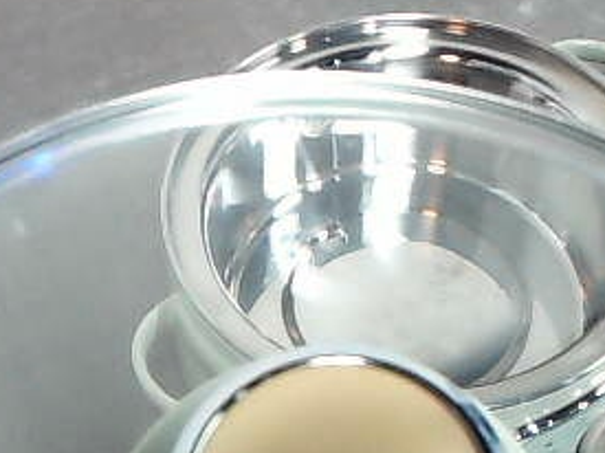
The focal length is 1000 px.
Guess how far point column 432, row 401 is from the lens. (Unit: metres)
roughly 0.122 metres
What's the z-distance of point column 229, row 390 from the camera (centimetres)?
roughly 12.5 centimetres
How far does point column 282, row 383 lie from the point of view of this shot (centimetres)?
roughly 12.4 centimetres
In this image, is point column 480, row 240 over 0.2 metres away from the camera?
yes
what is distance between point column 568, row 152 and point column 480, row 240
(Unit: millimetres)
roughly 240 millimetres
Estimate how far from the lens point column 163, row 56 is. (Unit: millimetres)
roughly 720 millimetres
